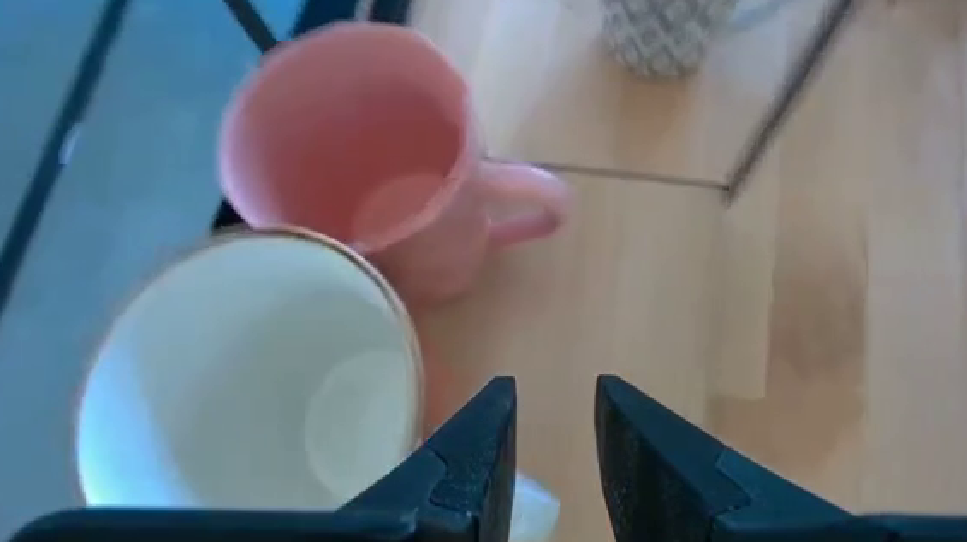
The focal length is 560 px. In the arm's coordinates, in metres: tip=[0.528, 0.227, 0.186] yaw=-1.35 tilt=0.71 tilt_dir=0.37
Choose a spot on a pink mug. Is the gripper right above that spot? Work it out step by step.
Pink mug: at (367, 149)
Going straight down, the gripper lands at: (567, 454)
Gap right in the picture: about -0.074 m
Gap up in the picture: about 0.117 m
Picture right, in the arm's axes = (cos(yaw), sin(yaw)) = (cos(-1.35), sin(-1.35)) = (0.219, -0.976)
Picture up, in the arm's axes = (-sin(yaw), cos(yaw)) = (0.976, 0.219)
Move = gap right * picture right + gap up * picture up = -0.074 * (0.219, -0.976) + 0.117 * (0.976, 0.219) = (0.098, 0.098) m
New position = tip + move = (0.528, 0.227) + (0.098, 0.098) = (0.626, 0.325) m
Length of the move = sqrt(0.098^2 + 0.098^2) = 0.139 m
Lined up (within 0.02 m)? 0.139 >= 0.02, so no
